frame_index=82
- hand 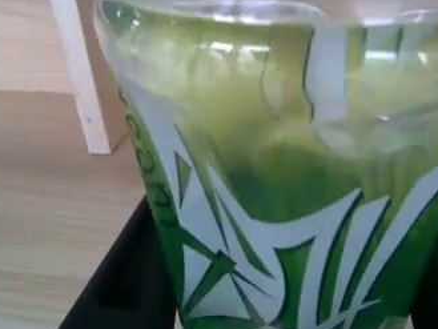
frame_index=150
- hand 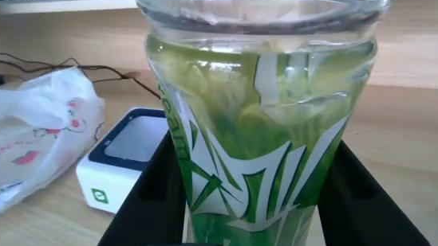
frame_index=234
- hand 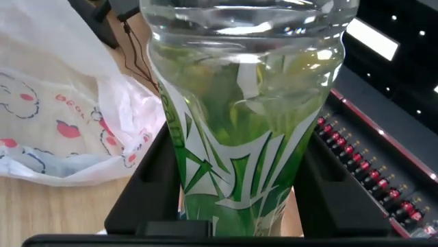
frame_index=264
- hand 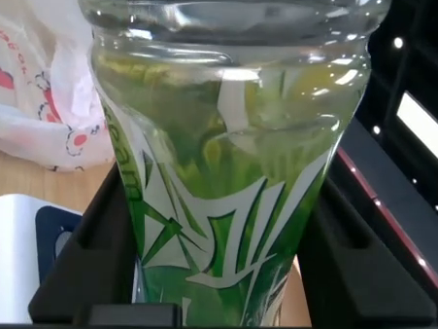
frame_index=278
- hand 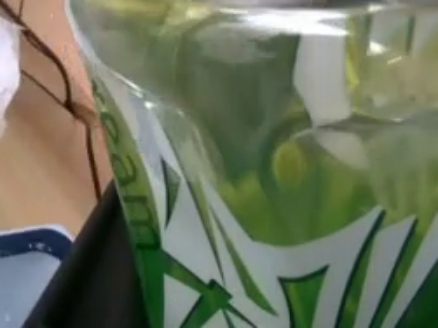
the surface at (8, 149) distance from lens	19.1 inches
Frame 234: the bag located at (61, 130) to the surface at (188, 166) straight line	10.8 inches
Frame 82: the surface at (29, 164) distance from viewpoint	13.6 inches
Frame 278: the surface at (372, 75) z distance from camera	2.6 inches
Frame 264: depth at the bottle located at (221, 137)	2.7 inches
